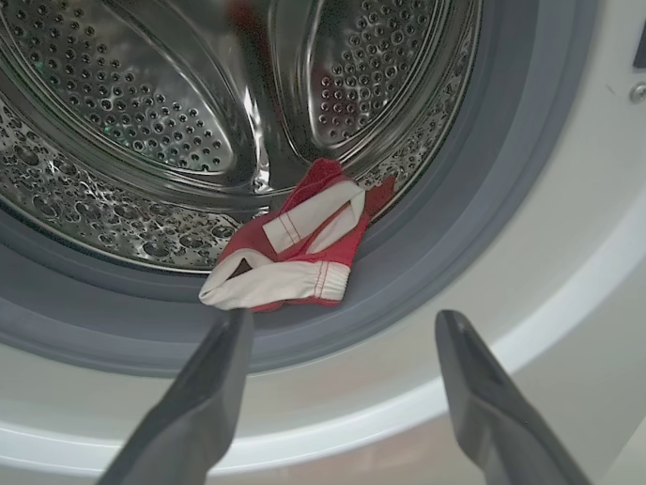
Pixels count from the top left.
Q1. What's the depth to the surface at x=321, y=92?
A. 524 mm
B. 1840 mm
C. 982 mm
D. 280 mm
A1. A. 524 mm

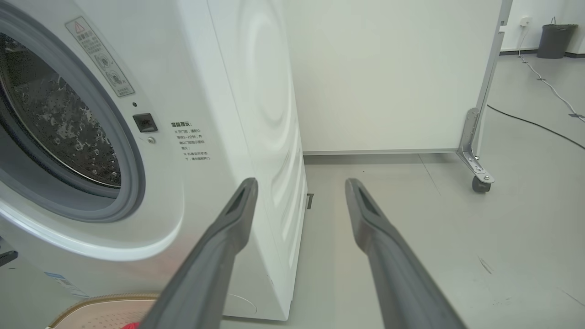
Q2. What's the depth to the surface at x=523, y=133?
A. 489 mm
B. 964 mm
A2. B. 964 mm

